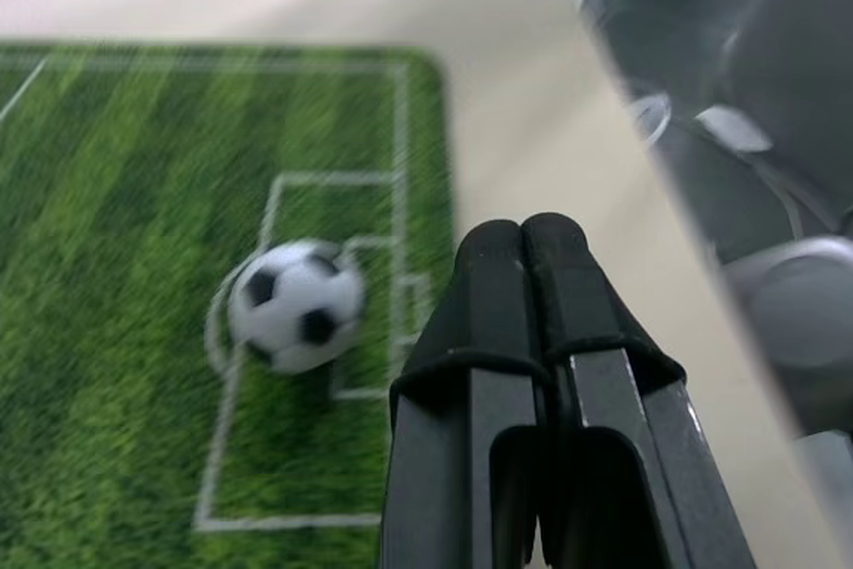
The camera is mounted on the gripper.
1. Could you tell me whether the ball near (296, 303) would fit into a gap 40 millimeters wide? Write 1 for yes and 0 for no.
1
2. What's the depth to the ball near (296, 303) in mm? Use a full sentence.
The distance between the camera and the ball near (296, 303) comes out to 102 millimeters.
